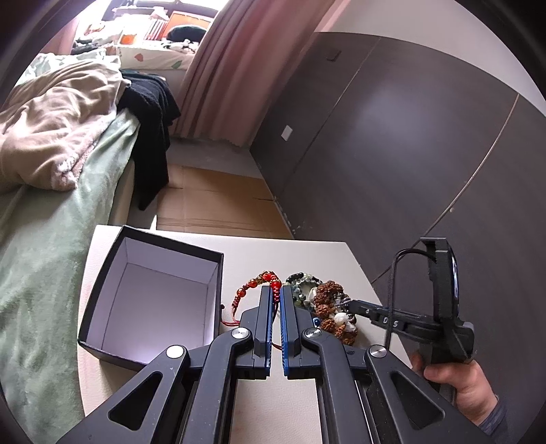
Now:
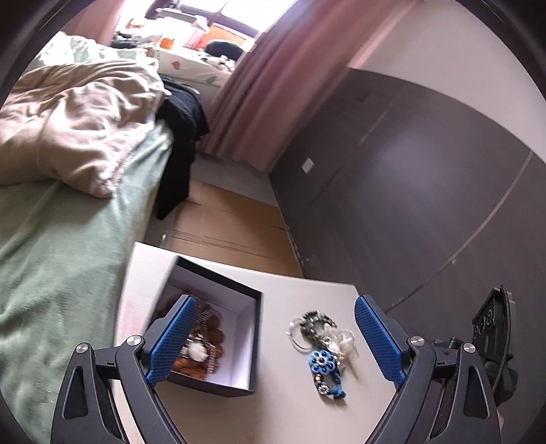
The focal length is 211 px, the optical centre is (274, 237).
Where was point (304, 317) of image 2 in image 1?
[288, 280]
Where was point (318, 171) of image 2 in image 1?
[298, 136]
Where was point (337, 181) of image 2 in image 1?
[318, 142]
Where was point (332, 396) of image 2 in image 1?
hidden
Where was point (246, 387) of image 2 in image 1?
hidden
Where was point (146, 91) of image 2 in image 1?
[105, 84]
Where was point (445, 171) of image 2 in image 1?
[430, 118]
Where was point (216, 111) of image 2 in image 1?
[186, 94]
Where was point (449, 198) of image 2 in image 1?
[437, 144]
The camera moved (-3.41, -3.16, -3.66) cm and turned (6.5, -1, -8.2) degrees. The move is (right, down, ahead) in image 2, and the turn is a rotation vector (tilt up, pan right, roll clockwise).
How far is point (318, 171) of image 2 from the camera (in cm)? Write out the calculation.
Same point in image 1: (298, 136)
Lens distortion: too large to triangulate
Depth: about 121.1 cm
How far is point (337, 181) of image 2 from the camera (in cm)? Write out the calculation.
Same point in image 1: (318, 142)
Lens distortion: too large to triangulate
Depth: about 106.5 cm
